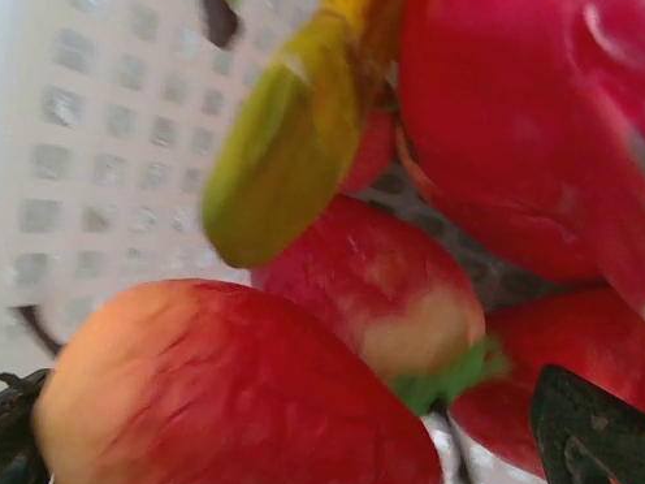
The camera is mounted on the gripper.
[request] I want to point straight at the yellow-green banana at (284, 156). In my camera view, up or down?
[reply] Judging by the wrist camera, the tool tip reaches alignment with the yellow-green banana at (284, 156) by moving up.
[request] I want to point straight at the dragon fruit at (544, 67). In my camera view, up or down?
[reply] Judging by the wrist camera, the tool tip reaches alignment with the dragon fruit at (544, 67) by moving up.
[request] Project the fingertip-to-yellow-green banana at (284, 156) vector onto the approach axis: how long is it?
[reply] The gripper's remaining advance to be level with the yellow-green banana at (284, 156) is 0.8 cm.
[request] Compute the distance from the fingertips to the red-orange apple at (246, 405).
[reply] Distance from the claw tips to the red-orange apple at (246, 405) is estimated at 2.4 cm.
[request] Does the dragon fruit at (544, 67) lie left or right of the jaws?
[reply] Measured against the claw, the dragon fruit at (544, 67) lies right.
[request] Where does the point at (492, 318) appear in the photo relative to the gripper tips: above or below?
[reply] In the photo, the point at (492, 318) is above the gripper tips.
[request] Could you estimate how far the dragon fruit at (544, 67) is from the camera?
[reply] The dragon fruit at (544, 67) lies at roughly 5.2 cm from the camera.
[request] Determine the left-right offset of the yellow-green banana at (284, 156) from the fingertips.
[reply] The left-right offset of the yellow-green banana at (284, 156) with respect to the end effector is 0.3 cm to the left.
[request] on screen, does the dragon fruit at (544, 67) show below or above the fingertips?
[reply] In the photo, the dragon fruit at (544, 67) is above the fingertips.
